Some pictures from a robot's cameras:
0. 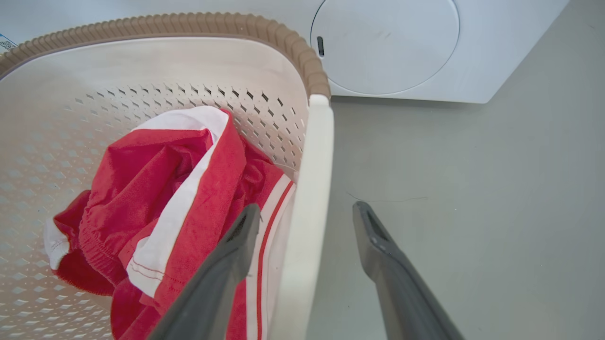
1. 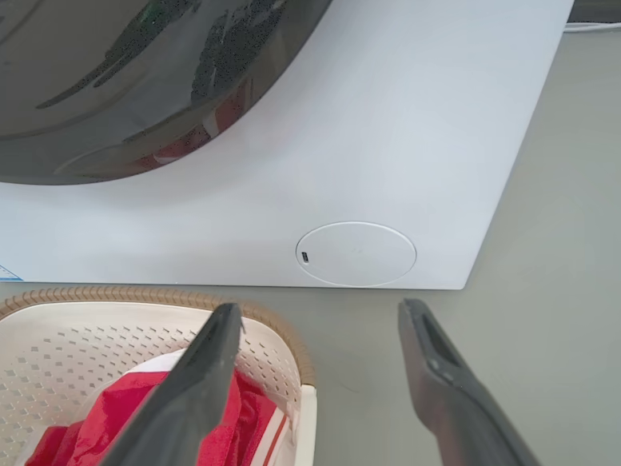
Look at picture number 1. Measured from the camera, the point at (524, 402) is 35cm away.
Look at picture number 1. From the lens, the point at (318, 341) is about 40cm away.
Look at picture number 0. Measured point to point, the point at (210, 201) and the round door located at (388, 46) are 18cm apart.
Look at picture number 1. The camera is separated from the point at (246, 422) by 32cm.
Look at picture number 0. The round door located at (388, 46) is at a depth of 18cm.
